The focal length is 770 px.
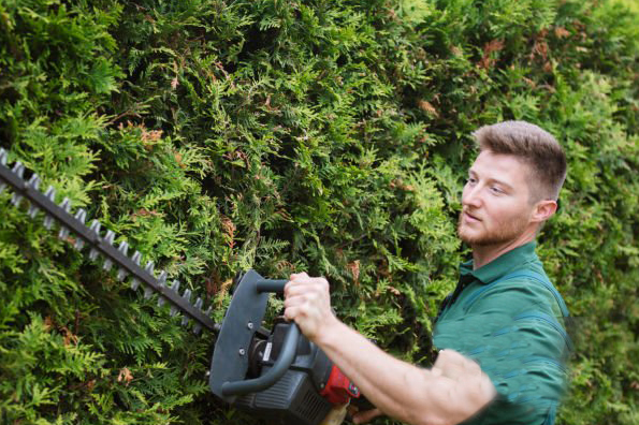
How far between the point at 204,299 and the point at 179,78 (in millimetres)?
699

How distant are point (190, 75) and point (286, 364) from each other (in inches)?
38.7

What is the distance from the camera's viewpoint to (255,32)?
2717mm

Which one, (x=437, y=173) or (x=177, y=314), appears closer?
(x=177, y=314)

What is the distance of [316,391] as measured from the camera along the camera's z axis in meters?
2.27

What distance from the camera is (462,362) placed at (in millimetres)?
2076

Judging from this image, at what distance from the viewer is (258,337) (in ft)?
7.59

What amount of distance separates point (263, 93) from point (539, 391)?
1.30m

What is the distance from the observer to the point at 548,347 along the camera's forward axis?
214cm

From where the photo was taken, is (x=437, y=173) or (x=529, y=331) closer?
(x=529, y=331)

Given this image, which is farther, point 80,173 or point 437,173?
point 437,173

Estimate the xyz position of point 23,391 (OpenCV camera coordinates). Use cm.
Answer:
(-78, 47, 200)

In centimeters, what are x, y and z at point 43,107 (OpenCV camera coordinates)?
(-75, -28, 208)

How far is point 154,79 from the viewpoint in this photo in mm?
2382

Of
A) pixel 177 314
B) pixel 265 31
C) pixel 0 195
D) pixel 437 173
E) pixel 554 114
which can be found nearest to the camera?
pixel 0 195

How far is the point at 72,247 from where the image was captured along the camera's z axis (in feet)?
6.91

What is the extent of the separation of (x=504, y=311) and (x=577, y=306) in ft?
6.30

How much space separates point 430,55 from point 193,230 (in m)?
1.45

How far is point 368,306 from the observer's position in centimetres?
298

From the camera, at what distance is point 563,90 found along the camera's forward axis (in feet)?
12.6

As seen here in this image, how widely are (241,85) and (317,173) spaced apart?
0.44 metres

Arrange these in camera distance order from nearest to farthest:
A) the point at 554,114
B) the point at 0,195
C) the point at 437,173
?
the point at 0,195 < the point at 437,173 < the point at 554,114

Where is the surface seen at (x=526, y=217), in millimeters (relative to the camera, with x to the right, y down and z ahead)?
(682, 17, 2533)
